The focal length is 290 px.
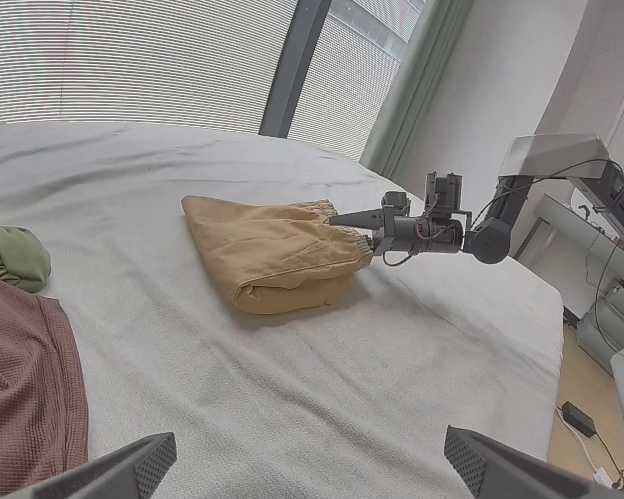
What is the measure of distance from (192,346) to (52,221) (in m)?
0.298

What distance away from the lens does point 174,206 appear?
0.467 m

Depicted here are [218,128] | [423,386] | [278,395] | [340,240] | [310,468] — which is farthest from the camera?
[218,128]

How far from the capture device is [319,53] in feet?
4.580

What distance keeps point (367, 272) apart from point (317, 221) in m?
0.125

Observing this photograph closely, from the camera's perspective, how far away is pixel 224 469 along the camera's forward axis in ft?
0.543

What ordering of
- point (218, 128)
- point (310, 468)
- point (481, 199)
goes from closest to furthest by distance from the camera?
1. point (310, 468)
2. point (218, 128)
3. point (481, 199)

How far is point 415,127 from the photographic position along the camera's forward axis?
1.984 meters

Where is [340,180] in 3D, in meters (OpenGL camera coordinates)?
(0.101, 0.245, -1.018)

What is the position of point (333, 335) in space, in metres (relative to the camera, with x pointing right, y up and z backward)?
(0.026, -0.103, -0.335)

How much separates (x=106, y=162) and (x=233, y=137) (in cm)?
64.9

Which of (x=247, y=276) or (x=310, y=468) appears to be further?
(x=247, y=276)

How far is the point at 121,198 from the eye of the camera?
43.0 cm

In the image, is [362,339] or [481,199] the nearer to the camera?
[362,339]

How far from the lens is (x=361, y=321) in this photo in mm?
376

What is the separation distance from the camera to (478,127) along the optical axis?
5.877 feet

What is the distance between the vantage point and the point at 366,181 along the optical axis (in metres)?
1.177

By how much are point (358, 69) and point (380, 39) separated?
25.3cm

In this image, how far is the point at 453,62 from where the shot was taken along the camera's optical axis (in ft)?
5.912

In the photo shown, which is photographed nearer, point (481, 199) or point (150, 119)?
point (150, 119)

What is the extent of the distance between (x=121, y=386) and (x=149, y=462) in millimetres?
171

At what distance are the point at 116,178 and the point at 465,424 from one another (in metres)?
0.681

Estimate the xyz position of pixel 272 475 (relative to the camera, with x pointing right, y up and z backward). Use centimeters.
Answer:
(-2.9, -16.7, -17.2)
